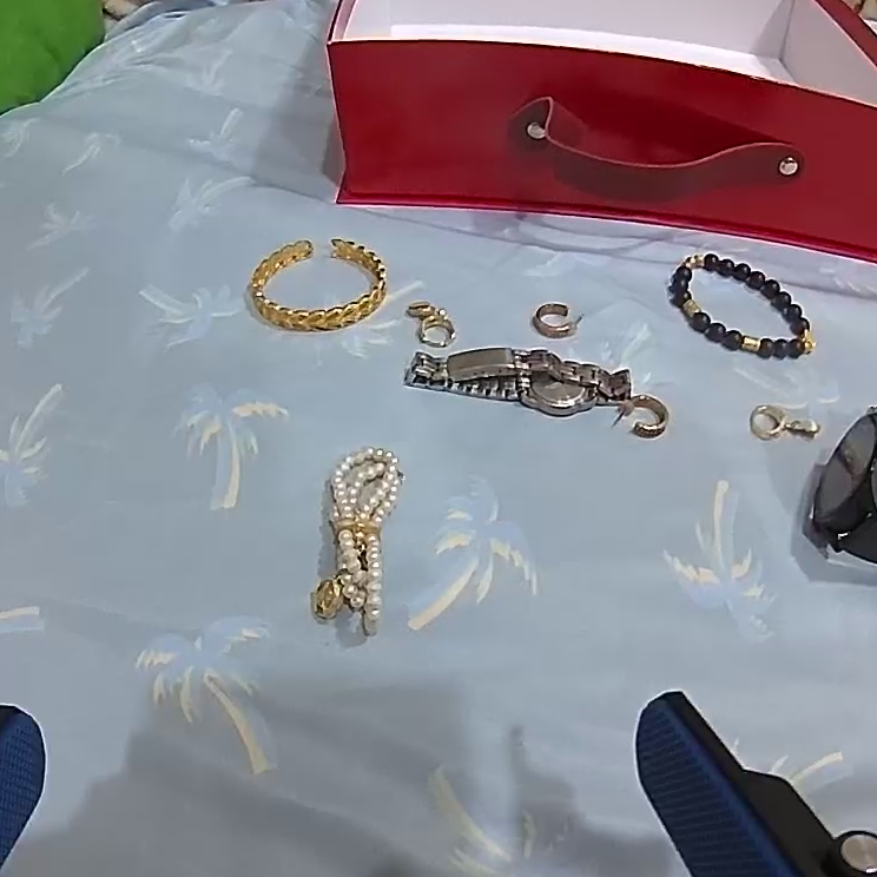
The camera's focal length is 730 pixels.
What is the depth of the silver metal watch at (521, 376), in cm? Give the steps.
True size ≈ 8.4 cm
Edges: (418, 354), (631, 400)
Size in the image = sqrt((631 - 418)^2 + (400 - 354)^2) = 218 px
Depth = focal length * true size / size in the image = 730 * 8.4 / 218 = 28.1 cm
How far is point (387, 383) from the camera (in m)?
0.276
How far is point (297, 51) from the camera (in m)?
0.459
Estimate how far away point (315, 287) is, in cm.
31.4
